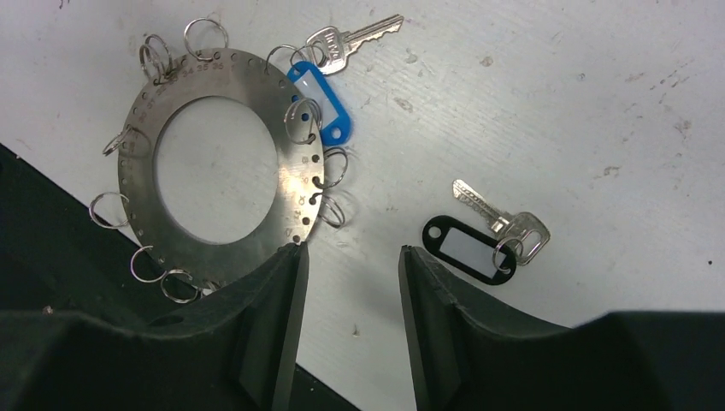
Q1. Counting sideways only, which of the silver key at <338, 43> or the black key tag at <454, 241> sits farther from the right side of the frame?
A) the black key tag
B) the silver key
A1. B)

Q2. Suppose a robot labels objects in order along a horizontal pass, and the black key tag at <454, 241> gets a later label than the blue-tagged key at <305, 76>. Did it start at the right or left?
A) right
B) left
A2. B)

